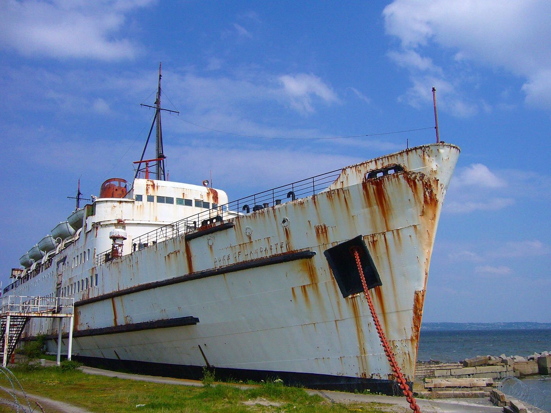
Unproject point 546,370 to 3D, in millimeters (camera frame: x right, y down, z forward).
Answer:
(12635, 7657, 21453)

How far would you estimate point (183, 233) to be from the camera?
13.6 meters

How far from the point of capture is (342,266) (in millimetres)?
10750

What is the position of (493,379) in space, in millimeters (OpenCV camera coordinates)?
(9418, 7466, 19875)

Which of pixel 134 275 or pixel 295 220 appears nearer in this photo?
pixel 295 220

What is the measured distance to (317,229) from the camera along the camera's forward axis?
10930mm

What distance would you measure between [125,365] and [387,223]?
11.2 metres

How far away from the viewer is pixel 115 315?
53.1 ft

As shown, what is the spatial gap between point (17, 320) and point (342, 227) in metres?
16.6

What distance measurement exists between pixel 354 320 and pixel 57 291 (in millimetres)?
17193

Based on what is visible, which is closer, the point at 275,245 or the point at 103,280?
the point at 275,245

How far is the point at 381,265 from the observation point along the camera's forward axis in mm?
10352

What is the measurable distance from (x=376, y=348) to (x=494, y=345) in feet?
206

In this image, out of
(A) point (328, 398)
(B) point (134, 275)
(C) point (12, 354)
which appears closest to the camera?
(A) point (328, 398)

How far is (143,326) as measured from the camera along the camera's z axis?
14.3 metres

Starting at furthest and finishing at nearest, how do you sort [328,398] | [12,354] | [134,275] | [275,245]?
[12,354] → [134,275] → [275,245] → [328,398]

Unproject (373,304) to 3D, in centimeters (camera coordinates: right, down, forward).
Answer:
(218, 219, 1029)

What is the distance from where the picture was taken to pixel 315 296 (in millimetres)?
10719

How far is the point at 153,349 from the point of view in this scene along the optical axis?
14.5 metres

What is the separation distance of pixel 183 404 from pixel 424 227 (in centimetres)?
617

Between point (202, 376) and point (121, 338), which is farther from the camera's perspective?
point (121, 338)

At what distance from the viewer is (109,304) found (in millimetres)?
16547

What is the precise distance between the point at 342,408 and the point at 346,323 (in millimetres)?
2229
